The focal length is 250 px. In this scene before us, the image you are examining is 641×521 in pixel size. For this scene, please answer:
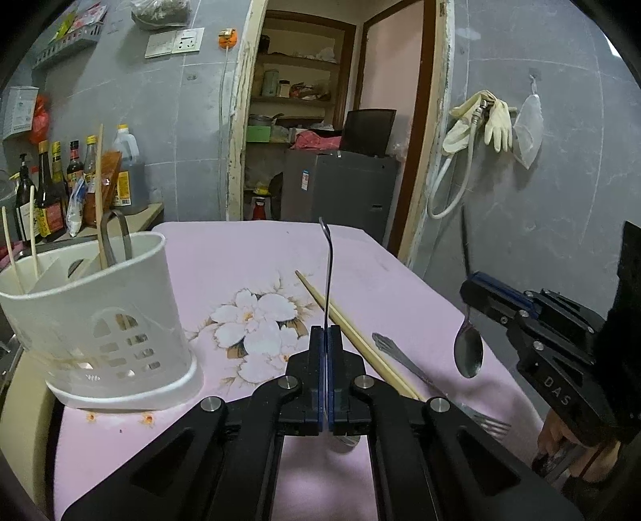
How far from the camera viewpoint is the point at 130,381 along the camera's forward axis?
12.6 cm

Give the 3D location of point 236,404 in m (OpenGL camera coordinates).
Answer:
(-0.028, -0.045, -0.070)

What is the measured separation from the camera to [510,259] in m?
0.659

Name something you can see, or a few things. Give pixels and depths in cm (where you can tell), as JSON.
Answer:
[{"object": "fork", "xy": [421, 377], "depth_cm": 21.4}, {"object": "white utensil holder", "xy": [100, 321]}, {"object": "metal spoon", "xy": [329, 273]}, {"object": "pink table", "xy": [248, 257], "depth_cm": 37.9}]

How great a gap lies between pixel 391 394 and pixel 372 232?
4.452 ft

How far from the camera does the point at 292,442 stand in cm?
15.0

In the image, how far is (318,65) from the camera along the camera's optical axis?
59.07 inches

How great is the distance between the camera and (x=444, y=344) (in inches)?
10.10

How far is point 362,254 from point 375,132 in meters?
1.099

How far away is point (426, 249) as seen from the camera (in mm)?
1026

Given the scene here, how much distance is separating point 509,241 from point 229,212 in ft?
3.063

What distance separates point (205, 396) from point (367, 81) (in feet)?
6.474

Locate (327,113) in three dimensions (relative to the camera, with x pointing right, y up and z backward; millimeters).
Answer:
(46, 1311, -1755)

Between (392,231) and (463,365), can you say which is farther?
(392,231)

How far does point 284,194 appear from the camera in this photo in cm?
150.9

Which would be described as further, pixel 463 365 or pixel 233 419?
pixel 463 365

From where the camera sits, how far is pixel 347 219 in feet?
4.182

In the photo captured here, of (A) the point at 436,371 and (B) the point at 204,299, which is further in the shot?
(B) the point at 204,299
